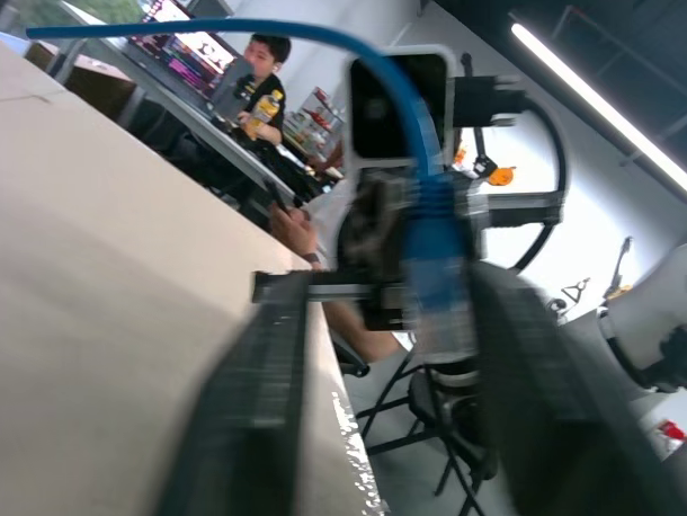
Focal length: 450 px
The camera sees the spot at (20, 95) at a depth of 0.444 m.
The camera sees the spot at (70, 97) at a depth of 0.545 m.
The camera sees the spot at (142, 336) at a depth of 0.279 m.
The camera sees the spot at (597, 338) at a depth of 0.303 m.
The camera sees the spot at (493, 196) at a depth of 0.167 m.
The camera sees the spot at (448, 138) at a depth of 0.178 m.
